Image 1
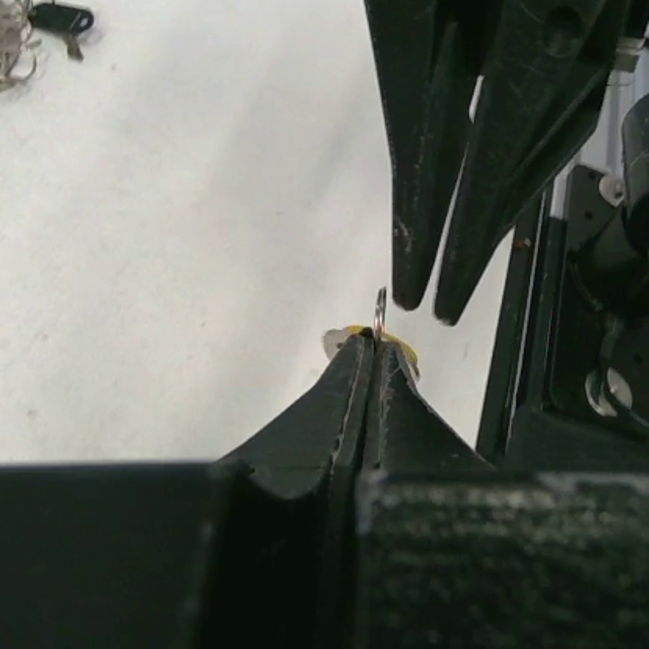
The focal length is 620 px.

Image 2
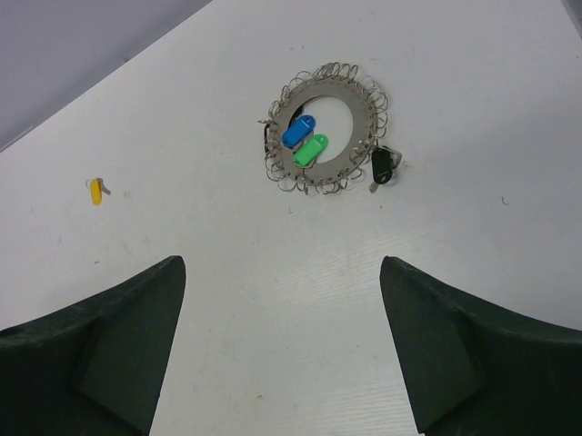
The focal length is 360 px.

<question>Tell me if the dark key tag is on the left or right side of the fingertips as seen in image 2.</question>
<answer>right</answer>
